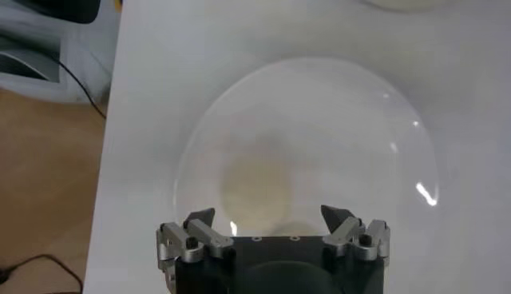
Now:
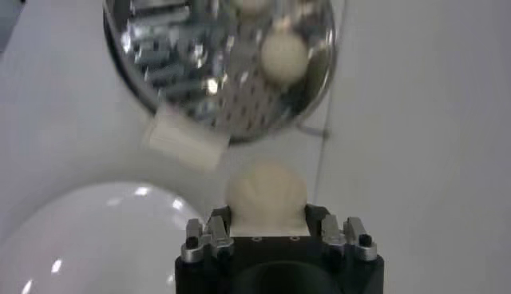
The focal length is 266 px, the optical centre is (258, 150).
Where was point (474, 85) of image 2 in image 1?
out of view
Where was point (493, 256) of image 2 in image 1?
out of view
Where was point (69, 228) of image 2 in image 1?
[269, 110]
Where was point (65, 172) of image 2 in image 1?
[248, 35]
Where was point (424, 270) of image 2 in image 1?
out of view
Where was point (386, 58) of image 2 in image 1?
out of view
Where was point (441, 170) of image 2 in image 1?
out of view
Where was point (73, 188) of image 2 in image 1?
[261, 56]
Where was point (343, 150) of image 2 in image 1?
out of view
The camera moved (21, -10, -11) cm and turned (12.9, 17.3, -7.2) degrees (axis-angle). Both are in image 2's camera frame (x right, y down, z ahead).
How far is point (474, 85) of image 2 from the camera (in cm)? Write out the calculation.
Same point in image 1: out of view, so can't triangulate
Depth ≈ 37.4 cm
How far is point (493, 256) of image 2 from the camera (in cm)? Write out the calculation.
Same point in image 1: out of view, so can't triangulate
Depth ≈ 28.8 cm
